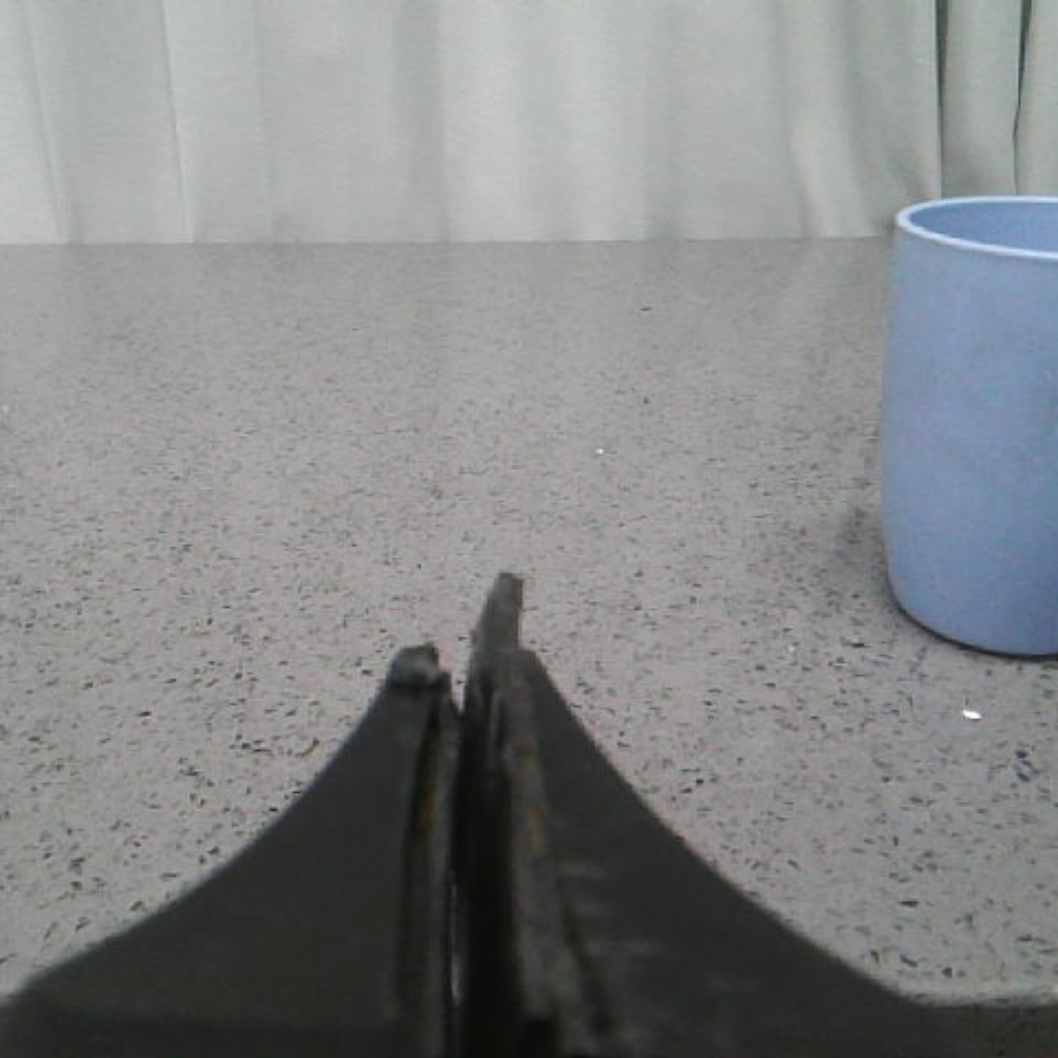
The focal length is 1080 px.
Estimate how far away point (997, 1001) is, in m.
0.186
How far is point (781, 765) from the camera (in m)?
0.242
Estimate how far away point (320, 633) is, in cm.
29.5
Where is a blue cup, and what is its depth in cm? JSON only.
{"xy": [1028, 419], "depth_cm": 24.6}
